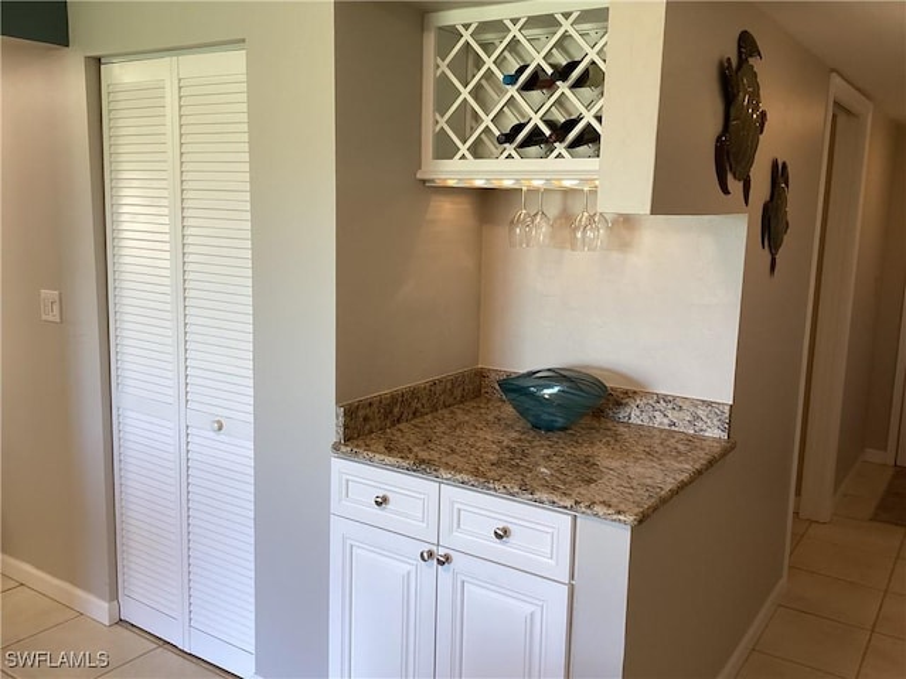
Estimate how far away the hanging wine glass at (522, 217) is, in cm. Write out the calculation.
Edge pixels: (521, 187), (521, 247)
Real span ≈ 17.2 cm
Span in pixels = 247 - 187 = 60 px
Focal length ≈ 810 px
Depth = focal length · real span / span in pixels = 810 · 17.2 / 60 = 232.2 cm
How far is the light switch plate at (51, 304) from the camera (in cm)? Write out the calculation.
Edge pixels: (50, 290), (51, 322)
Real span ≈ 11.2 cm
Span in pixels = √((51 - 50)² + (322 - 290)²) = 32 px
Depth = focal length · real span / span in pixels = 810 · 11.2 / 32 = 283.5 cm
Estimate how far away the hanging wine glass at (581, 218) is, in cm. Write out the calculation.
Edge pixels: (583, 189), (579, 250)
Real span ≈ 17.4 cm
Span in pixels = √((583 - 579)² + (250 - 189)²) = 61 px
Depth = focal length · real span / span in pixels = 810 · 17.4 / 61 = 231.0 cm
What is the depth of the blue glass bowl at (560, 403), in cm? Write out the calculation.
Edge pixels: (507, 402), (607, 387)
Real span ≈ 28.8 cm
Span in pixels = √((607 - 507)² + (402 - 387)²) = 101 px
Depth = focal length · real span / span in pixels = 810 · 28.8 / 101 = 231.0 cm
